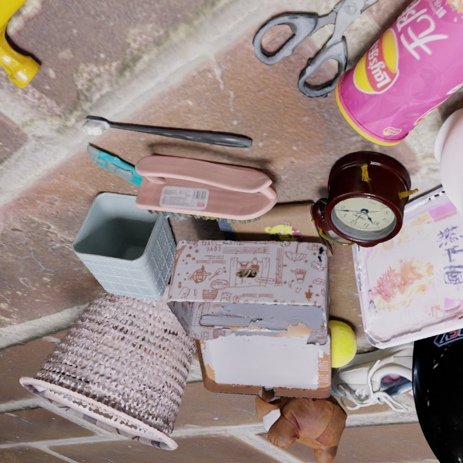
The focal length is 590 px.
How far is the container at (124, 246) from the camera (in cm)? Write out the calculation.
Edges: (124, 194), (124, 296)
Actual span across the view ≈ 12.6 cm
Span in pixels = 296 − 194 = 102 px
Depth = focal length × actual span / span in pixels = 590 × 12.6 / 102 = 72.9 cm
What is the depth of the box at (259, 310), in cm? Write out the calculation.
Edges: (167, 302), (328, 302)
Actual span across the view ≈ 20.1 cm
Span in pixels = 328 − 167 = 161 px
Depth = focal length × actual span / span in pixels = 590 × 20.1 / 161 = 73.7 cm
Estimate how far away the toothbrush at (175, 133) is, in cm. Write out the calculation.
Edges: (83, 124), (251, 139)
Actual span across the view ≈ 17.1 cm
Span in pixels = √((251 − 83)² + (139 − 124)²) = 169 px
Depth = focal length × actual span / span in pixels = 590 × 17.1 / 169 = 59.7 cm
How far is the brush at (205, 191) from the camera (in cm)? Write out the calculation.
Edges: (141, 181), (276, 196)
Actual span across the view ≈ 14.1 cm
Span in pixels = √((276 − 141)² + (196 − 181)²) = 136 px
Depth = focal length × actual span / span in pixels = 590 × 14.1 / 136 = 61.2 cm
